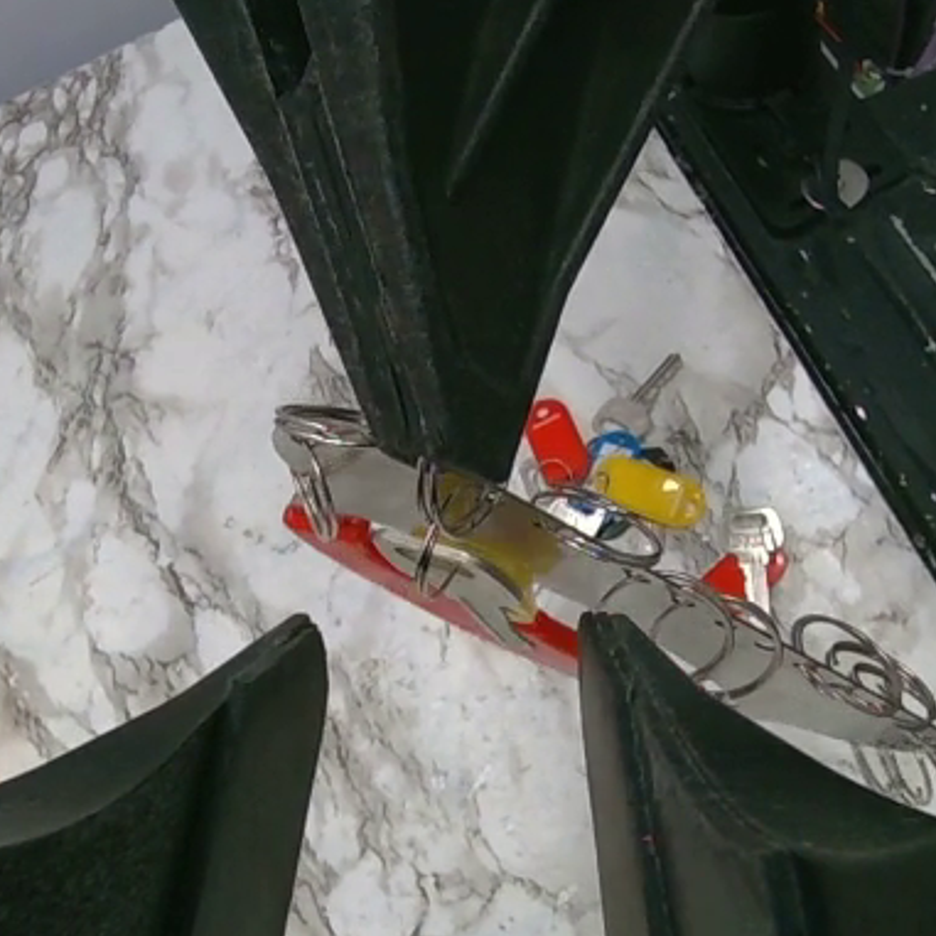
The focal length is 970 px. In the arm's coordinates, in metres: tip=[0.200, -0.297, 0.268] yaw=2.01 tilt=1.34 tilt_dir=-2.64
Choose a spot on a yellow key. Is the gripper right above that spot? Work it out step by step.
Yellow key: pixel (666, 497)
Spot straight below the gripper: (646, 842)
Offset right in the image ≈ 0.020 m
Offset up in the image ≈ 0.137 m
Image right, in the arm's axes = (cos(yaw), sin(yaw)) = (cos(2.01), sin(2.01)) = (-0.425, 0.905)
Image up, in the arm's axes = (-sin(yaw), cos(yaw)) = (-0.905, -0.425)
Move = offset right × image right + offset up × image up = 0.020 × (-0.425, 0.905) + 0.137 × (-0.905, -0.425) = (-0.132, -0.040) m
New position = tip + move = (0.200, -0.297) + (-0.132, -0.040) = (0.068, -0.337) m
Length of the move = √((-0.132)² + (-0.040)²) = 0.138 m
Lined up (within 0.02 m)? 0.138 ≥ 0.02, so no
